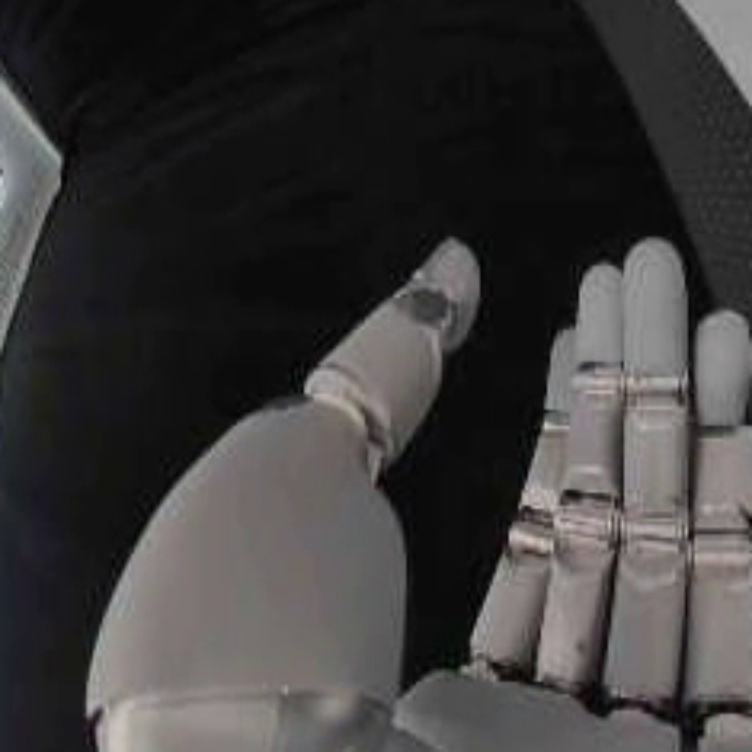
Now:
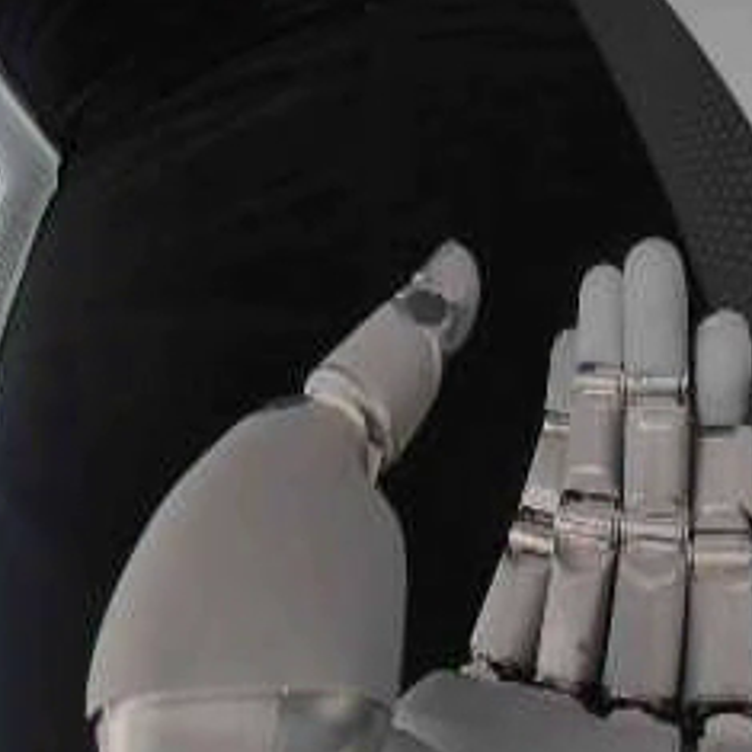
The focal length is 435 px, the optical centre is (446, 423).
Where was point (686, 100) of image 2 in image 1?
[690, 95]
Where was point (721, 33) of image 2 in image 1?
[726, 26]
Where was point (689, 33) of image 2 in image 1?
[693, 26]
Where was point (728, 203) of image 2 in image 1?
[733, 198]
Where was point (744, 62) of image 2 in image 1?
[750, 55]
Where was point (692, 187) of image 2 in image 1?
[697, 182]
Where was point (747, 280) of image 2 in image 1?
out of view
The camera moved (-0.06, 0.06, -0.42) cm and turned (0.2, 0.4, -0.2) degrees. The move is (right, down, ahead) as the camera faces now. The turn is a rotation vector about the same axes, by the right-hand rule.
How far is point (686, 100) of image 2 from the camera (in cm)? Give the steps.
In image 1: (690, 95)
Lens distortion: too large to triangulate
Depth by eye ≈ 27.9 cm
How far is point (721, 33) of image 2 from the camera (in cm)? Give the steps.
In image 1: (726, 26)
Lens distortion: too large to triangulate
Depth by eye ≈ 20.5 cm
